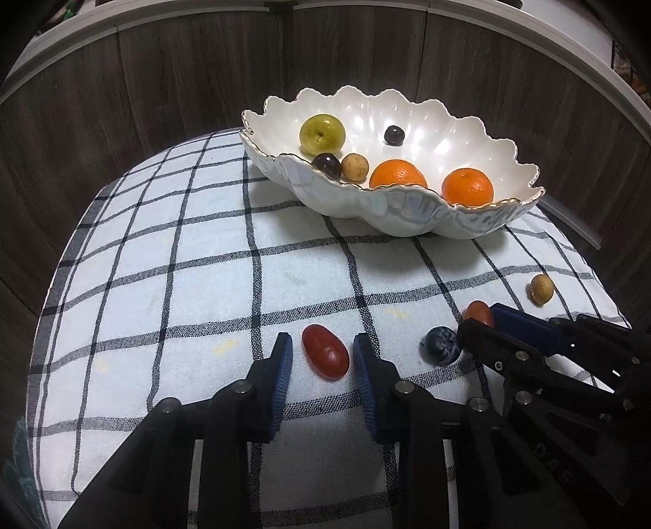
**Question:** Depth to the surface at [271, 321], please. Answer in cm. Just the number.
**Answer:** 13.6

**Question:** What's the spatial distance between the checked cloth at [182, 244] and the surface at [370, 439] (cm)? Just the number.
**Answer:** 18.0

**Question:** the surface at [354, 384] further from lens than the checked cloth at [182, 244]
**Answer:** no

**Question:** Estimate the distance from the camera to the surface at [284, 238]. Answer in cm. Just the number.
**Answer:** 17.7

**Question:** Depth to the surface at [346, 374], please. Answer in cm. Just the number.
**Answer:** 11.8

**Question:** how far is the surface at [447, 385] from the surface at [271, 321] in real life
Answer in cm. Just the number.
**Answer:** 10.3

